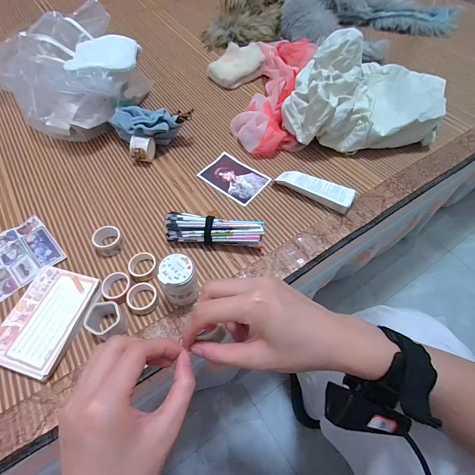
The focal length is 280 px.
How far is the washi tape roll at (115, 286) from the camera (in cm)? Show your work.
Edge pixels: (119, 271), (119, 303)
True size ~ 4.1 cm
Apparent size = 303 - 271 = 32 px
Distance = focal length * true size / apparent size = 280 * 4.1 / 32 = 35.9 cm
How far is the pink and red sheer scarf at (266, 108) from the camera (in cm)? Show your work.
Edge pixels: (280, 41), (264, 157)
True size ~ 23.6 cm
Apparent size = sqrt((280 - 264)**2 + (157 - 41)**2) = 117 px
Distance = focal length * true size / apparent size = 280 * 23.6 / 117 = 56.5 cm
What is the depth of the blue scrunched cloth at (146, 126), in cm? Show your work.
Edge pixels: (109, 121), (182, 126)
True size ~ 12.9 cm
Apparent size = sqrt((182 - 109)**2 + (126 - 121)**2) = 73 px
Distance = focal length * true size / apparent size = 280 * 12.9 / 73 = 49.5 cm
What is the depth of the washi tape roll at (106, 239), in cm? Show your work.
Edge pixels: (91, 241), (122, 241)
True size ~ 4.4 cm
Apparent size = 122 - 91 = 31 px
Distance = focal length * true size / apparent size = 280 * 4.4 / 31 = 39.7 cm
